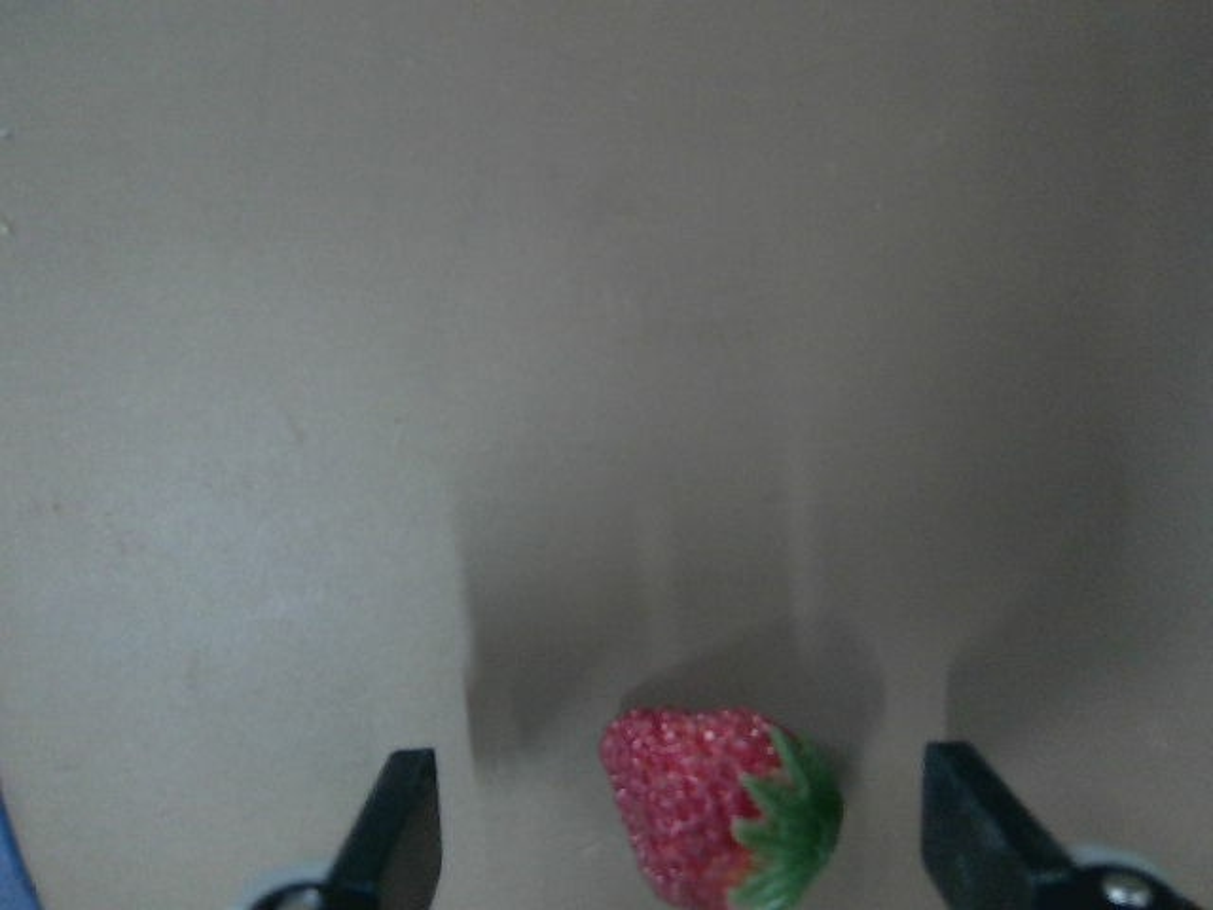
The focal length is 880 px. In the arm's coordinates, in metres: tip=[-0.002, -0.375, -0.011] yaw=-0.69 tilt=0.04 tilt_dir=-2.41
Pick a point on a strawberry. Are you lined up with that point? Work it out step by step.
Strawberry: pixel (730, 806)
Where the gripper would land: (675, 774)
Offset right in the picture ~ 0.007 m
Offset up in the picture ~ 0.009 m (measured in the arm's xy plane; from this camera angle, the point appears below the landing spot)
Picture right, in the arm's axes = (cos(yaw), sin(yaw)) = (cos(-0.69), sin(-0.69)) = (0.771, -0.637)
Picture up, in the arm's axes = (-sin(yaw), cos(yaw)) = (0.637, 0.771)
Move = offset right * picture right + offset up * picture up = 0.007 * (0.771, -0.637) + 0.009 * (0.637, 0.771) = (0.011, 0.002) m
Goal = tip + move = (-0.002, -0.375) + (0.011, 0.002) = (0.009, -0.373) m
Distance to move = sqrt(0.011**2 + 0.002**2) = 0.011 m
Lined up (within 0.02 m)? 0.011 < 0.02, so yes
